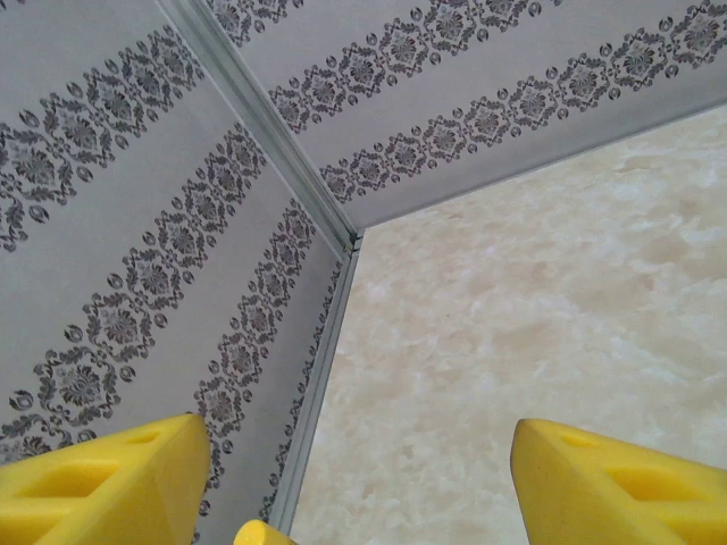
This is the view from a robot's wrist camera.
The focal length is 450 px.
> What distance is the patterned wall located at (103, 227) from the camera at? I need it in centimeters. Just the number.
39.6
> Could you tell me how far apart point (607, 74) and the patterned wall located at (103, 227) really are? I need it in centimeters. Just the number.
57.7
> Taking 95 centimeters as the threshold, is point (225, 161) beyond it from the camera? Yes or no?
No.
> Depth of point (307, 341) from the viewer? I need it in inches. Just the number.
24.3
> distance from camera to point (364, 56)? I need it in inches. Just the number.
22.2
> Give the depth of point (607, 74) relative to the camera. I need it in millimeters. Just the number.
529
